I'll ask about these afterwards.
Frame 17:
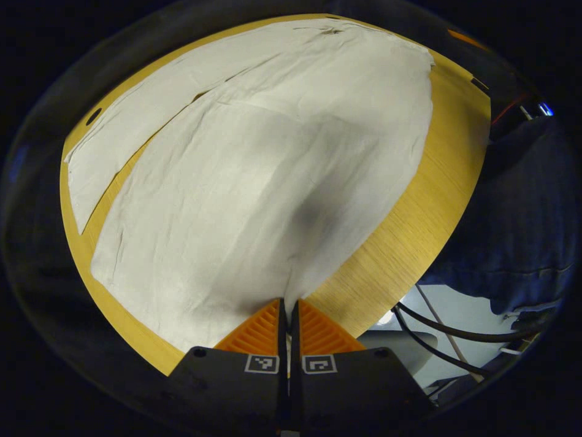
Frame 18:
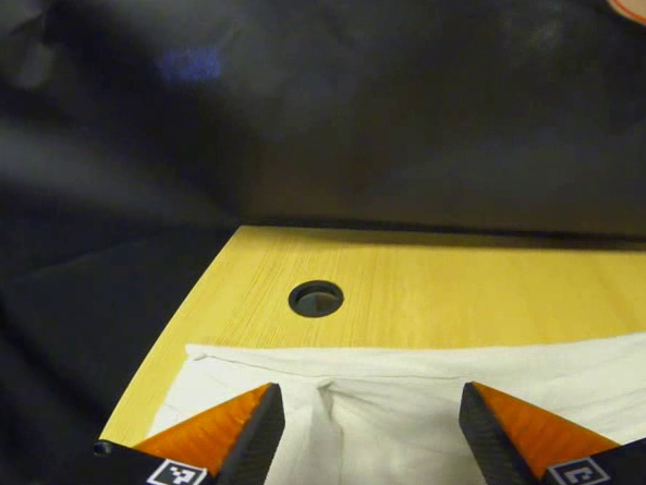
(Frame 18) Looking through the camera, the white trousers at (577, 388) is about 19.2 cm away.
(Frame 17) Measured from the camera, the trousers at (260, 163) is 14.8 cm away.
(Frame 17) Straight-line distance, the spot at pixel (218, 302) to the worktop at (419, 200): 19.7 cm.
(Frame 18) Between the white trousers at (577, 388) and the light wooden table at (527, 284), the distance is 13.9 cm.
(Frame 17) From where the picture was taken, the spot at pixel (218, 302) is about 13.8 cm away.
